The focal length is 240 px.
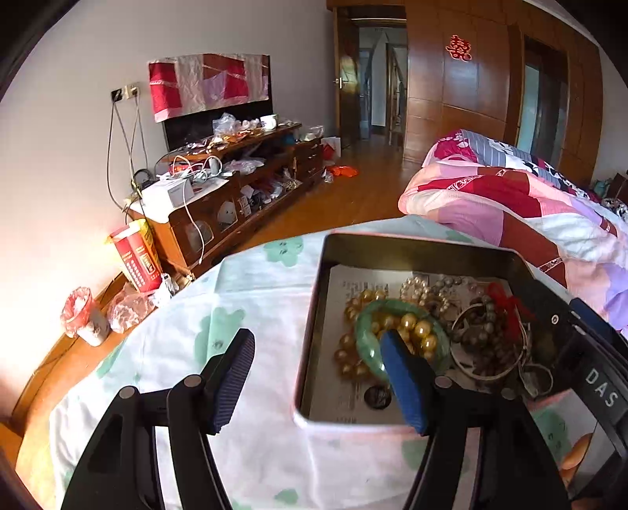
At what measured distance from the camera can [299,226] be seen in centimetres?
144.1

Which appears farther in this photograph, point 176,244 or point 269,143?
point 269,143

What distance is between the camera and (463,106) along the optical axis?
1.853m

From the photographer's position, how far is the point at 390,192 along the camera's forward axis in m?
1.863

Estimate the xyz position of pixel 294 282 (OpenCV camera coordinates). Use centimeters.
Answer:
(-2.0, 1.0, 21.9)

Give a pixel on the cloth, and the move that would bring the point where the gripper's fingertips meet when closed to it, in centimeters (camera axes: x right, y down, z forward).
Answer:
(251,314), offset (-5.3, 0.1, 6.3)

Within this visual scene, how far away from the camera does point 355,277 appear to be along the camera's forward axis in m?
0.218

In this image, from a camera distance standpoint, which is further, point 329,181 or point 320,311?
point 329,181

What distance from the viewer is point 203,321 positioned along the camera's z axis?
185mm

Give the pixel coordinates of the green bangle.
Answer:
(367, 345)

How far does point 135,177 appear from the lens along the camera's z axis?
3.081ft

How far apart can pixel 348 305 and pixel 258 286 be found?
0.082 metres

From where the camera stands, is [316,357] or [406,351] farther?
[316,357]

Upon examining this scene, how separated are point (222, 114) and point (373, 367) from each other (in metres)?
1.508

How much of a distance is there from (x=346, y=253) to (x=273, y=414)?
14.6 cm

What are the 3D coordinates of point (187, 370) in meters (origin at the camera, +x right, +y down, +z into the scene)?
(-0.098, 0.075, 0.153)

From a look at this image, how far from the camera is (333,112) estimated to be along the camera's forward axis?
251.8cm

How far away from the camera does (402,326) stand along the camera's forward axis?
5.79 inches

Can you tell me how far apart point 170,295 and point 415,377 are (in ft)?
3.764
